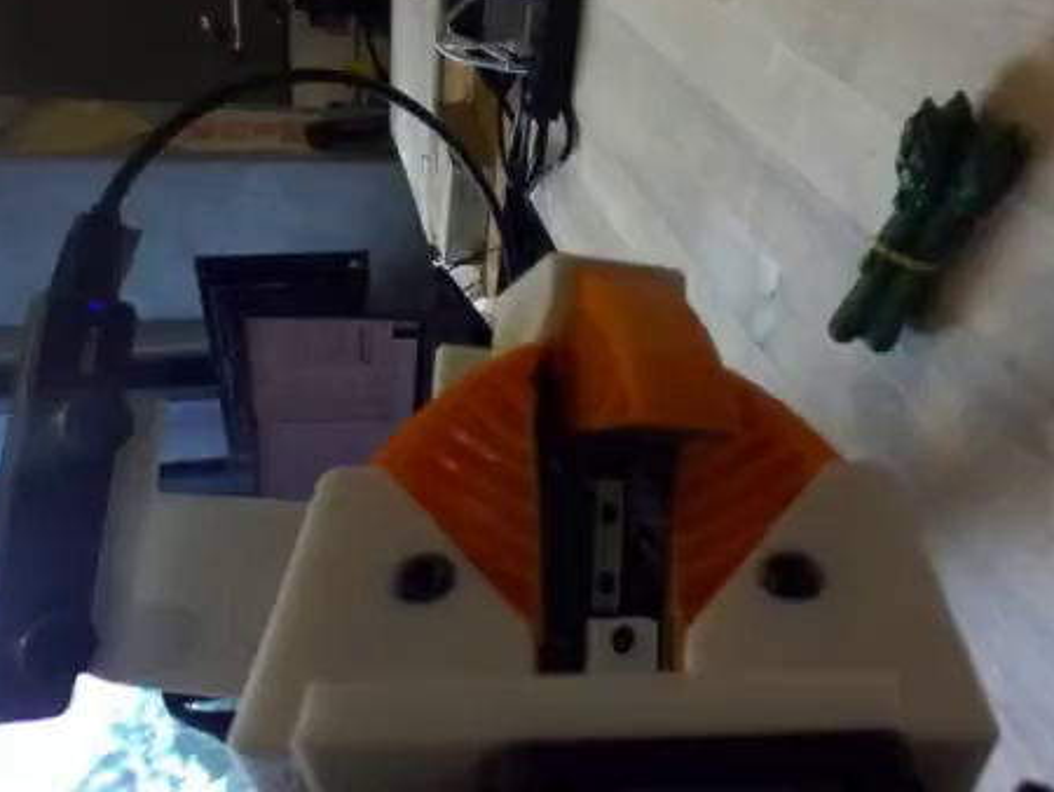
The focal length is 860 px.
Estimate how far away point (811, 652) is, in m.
0.103
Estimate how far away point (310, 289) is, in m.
1.734
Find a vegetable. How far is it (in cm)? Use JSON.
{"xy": [928, 216], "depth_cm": 29.0}
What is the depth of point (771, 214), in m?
0.418
